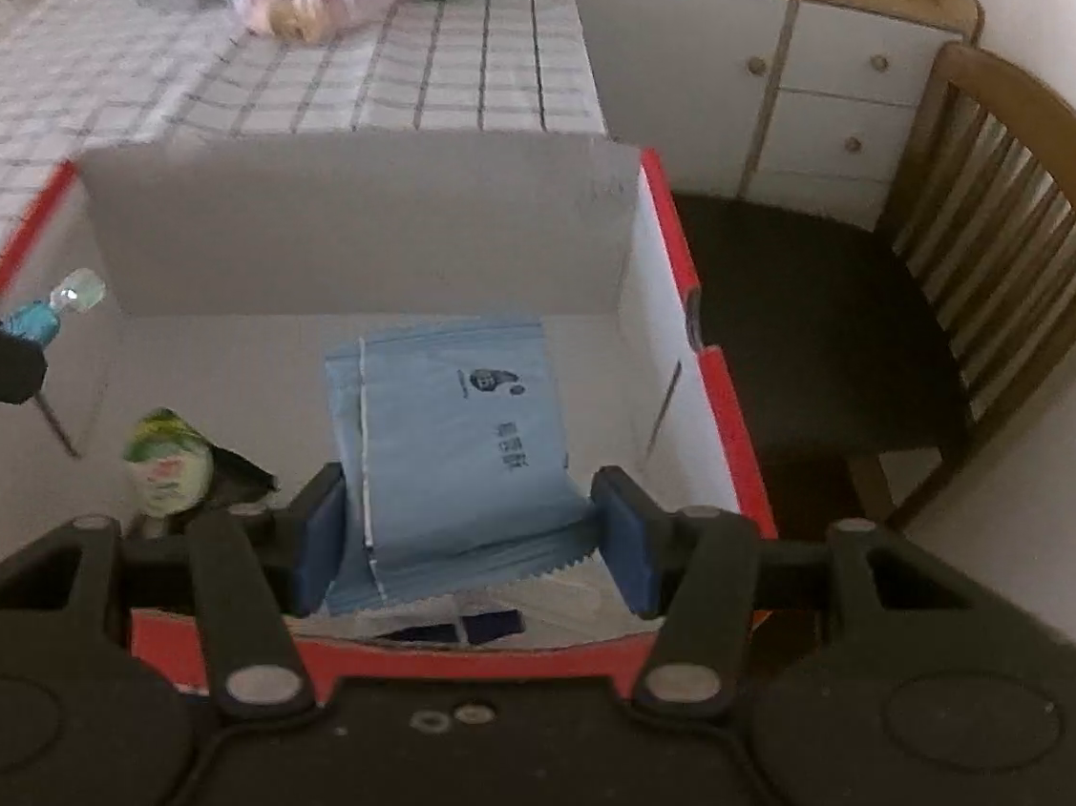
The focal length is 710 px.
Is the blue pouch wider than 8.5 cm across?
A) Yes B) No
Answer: B)
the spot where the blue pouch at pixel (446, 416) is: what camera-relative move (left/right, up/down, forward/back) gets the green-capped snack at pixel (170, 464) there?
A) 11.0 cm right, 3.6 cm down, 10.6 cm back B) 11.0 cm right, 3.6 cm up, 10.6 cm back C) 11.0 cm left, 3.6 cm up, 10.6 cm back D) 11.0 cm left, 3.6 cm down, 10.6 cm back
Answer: B)
